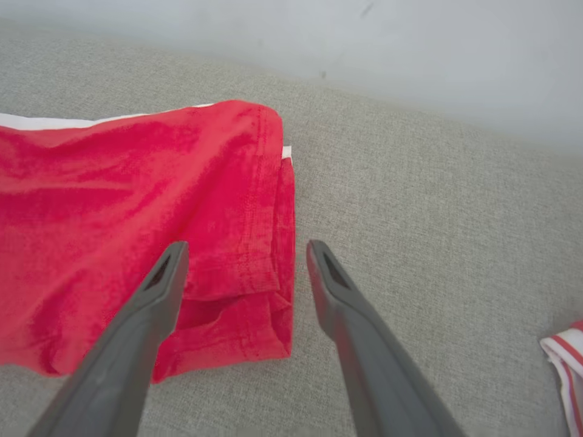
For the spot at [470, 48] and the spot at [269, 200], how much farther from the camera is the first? In this image, the spot at [470, 48] is behind the spot at [269, 200] by roughly 0.148 m.
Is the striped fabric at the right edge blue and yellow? No, the striped fabric at the right edge is red and white.
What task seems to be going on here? The gripper seems to be handling or folding cloth on a flat surface.
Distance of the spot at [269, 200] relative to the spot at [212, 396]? The distance of the spot at [212, 396] from the spot at [269, 200] is about 0.104 m.
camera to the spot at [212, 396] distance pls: The camera depth at the spot at [212, 396] is 0.143 m.
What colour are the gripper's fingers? The gripper's fingers are dark grey.
